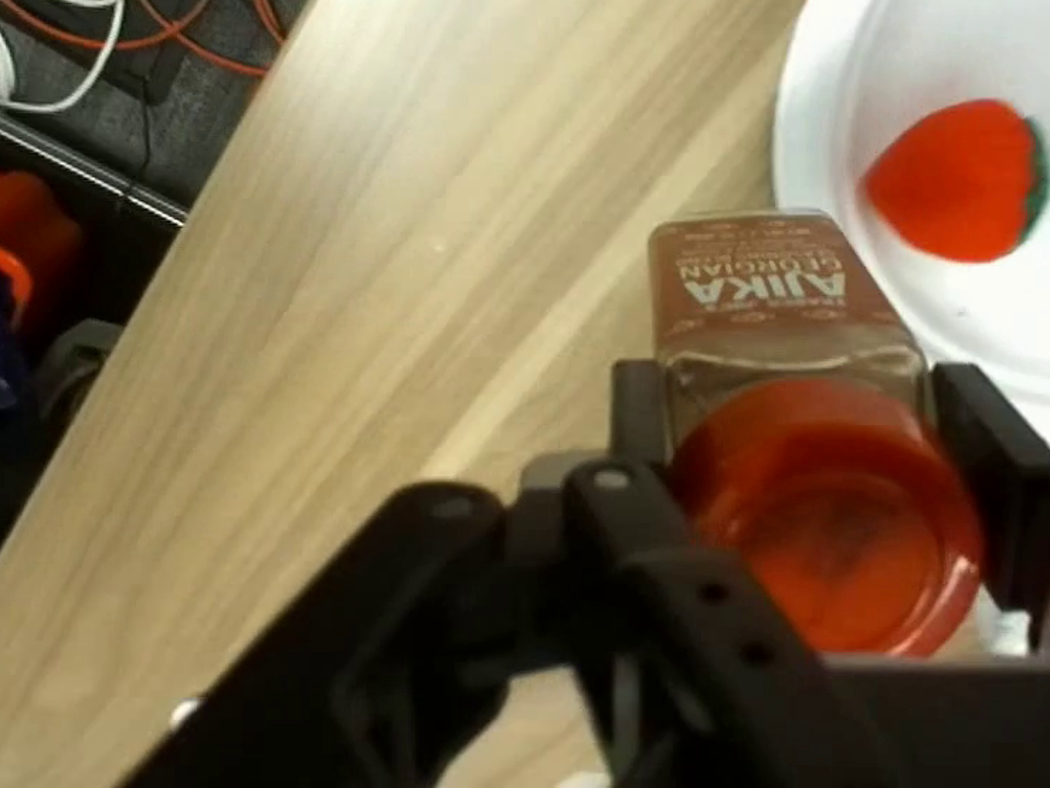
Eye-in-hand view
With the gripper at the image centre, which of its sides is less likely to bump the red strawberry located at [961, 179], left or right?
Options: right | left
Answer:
left
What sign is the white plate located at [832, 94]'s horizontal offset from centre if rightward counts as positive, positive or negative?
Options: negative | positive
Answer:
positive
